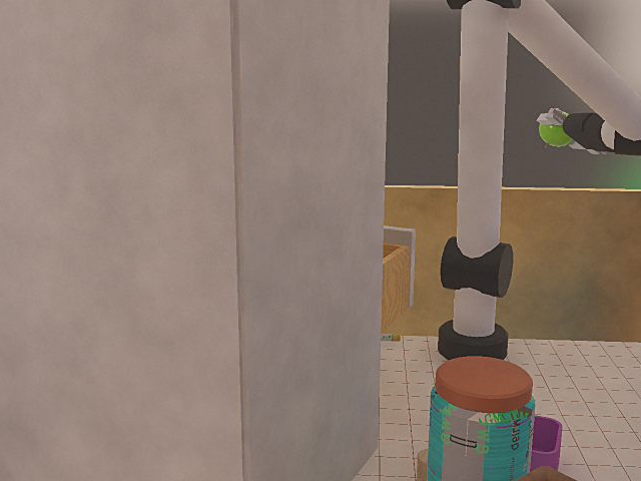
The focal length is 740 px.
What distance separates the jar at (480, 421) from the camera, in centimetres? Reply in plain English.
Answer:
The distance between the lens and the jar at (480, 421) is 55 cm.
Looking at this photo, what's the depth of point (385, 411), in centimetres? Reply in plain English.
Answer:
Point (385, 411) has a depth from the camera of 84 cm.
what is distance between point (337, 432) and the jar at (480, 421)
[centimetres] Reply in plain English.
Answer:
The straight-line distance between point (337, 432) and the jar at (480, 421) is 15 cm.
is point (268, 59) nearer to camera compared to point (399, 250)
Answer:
Yes.
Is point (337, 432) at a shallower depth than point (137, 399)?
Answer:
No.
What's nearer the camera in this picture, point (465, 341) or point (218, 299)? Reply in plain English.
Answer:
Of point (465, 341) and point (218, 299), the camera is closer to point (218, 299).
